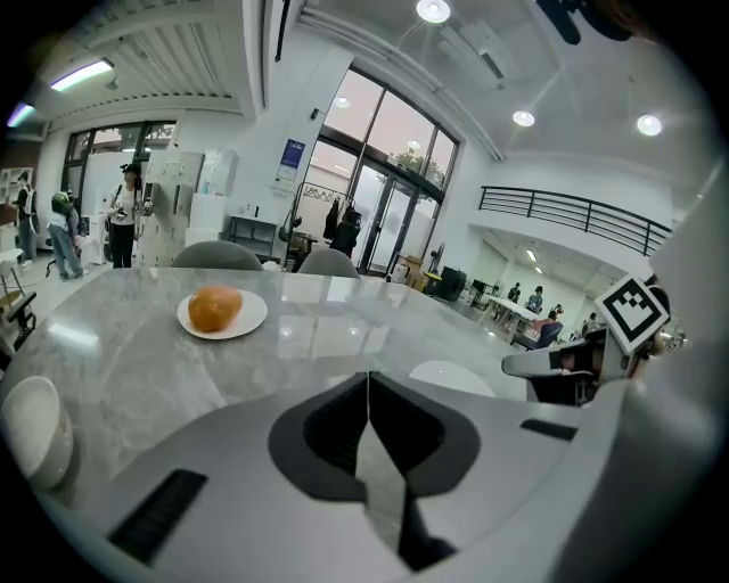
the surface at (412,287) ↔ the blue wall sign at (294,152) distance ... 3.5 m.
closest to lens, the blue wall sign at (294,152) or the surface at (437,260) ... The blue wall sign at (294,152).
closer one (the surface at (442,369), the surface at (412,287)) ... The surface at (442,369).
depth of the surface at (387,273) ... 4.2 m.
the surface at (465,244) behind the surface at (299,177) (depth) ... 2.4 m.
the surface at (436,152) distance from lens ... 3.6 m.
